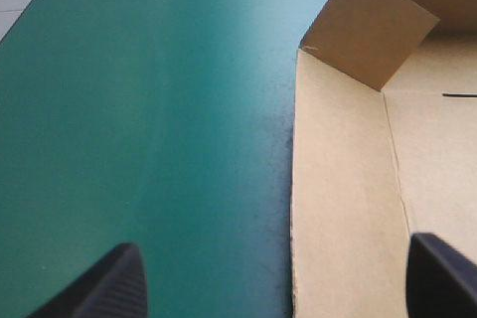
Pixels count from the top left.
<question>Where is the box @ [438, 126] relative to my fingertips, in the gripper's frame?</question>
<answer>Right: 15.7 centimeters, then down: 7.4 centimeters, then forward: 33.1 centimeters</answer>
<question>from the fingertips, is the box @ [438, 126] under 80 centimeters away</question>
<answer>Yep</answer>
